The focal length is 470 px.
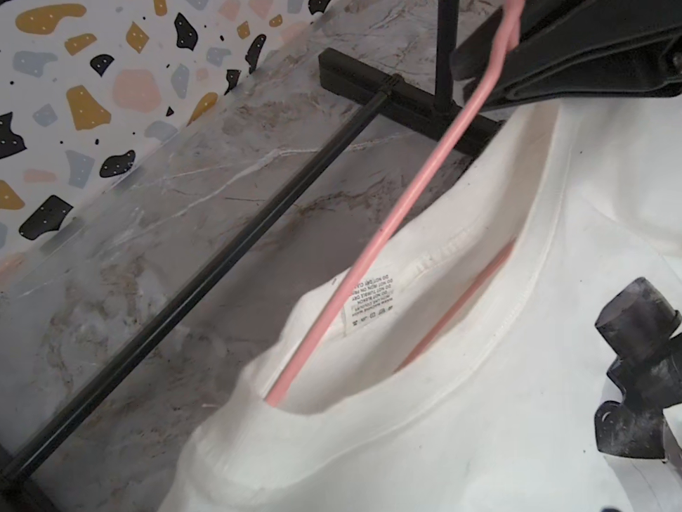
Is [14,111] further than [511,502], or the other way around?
[14,111]

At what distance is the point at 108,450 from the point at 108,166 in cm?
32.9

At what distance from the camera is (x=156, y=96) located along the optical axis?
64.3 cm

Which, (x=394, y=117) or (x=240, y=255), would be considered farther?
(x=394, y=117)

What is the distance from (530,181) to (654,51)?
0.055 metres

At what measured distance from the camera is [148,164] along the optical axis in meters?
0.638

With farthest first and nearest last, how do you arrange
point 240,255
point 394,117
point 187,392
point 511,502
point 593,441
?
point 394,117
point 240,255
point 187,392
point 593,441
point 511,502

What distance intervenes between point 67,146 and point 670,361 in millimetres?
614

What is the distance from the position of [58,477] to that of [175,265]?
208 millimetres

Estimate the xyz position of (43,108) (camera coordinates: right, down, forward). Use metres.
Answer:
(-0.302, -0.143, 0.546)

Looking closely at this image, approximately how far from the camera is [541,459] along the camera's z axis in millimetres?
184

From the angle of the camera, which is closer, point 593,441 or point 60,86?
point 593,441

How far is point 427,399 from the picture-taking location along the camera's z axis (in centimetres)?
15.9

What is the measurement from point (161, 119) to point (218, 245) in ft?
0.697

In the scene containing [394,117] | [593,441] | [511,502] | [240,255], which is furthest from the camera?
[394,117]

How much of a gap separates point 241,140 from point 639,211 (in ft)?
1.693

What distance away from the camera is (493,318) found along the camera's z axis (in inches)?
6.51

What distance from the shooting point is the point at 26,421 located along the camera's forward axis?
476 mm

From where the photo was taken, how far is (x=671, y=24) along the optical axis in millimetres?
107

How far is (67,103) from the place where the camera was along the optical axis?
1.847ft

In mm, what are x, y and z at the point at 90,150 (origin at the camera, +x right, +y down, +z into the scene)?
(-285, -115, 604)

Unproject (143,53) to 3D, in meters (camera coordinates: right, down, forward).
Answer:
(-0.228, -0.224, 0.608)

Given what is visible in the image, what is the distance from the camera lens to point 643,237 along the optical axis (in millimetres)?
222
